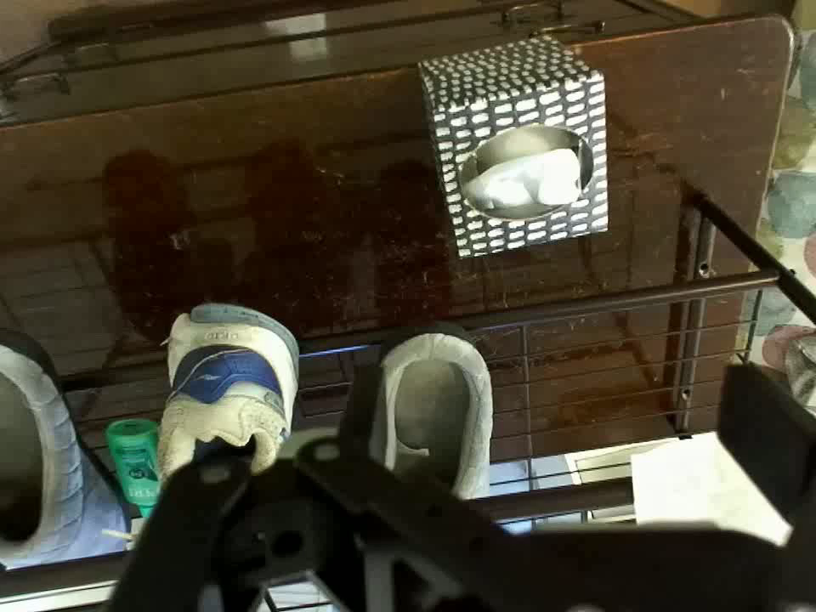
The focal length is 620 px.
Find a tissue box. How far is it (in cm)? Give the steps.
Position in the image: (512, 94)
Edges: (437, 160), (605, 127)
Size in the image = √((605 - 437)² + (160 - 127)²) = 171 px
Actual size ≈ 11.5 cm
Depth = focal length × actual size / size in the image = 620 × 11.5 / 171 = 41.7 cm
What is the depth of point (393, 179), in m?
0.564
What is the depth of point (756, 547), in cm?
9.1
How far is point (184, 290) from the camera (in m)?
0.615
